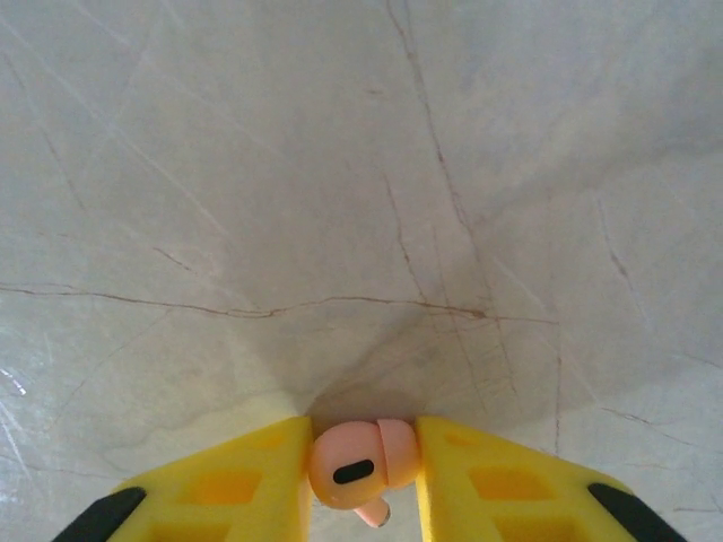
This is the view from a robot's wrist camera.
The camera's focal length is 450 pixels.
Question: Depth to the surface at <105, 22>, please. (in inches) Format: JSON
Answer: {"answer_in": 2.2}

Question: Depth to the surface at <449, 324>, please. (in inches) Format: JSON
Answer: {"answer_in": 3.1}

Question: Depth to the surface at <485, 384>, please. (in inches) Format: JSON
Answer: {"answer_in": 3.3}

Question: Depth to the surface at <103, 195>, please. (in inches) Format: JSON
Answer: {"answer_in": 2.7}

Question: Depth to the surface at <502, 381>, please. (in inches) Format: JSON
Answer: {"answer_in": 3.3}

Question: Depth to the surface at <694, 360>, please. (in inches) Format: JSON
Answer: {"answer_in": 3.2}

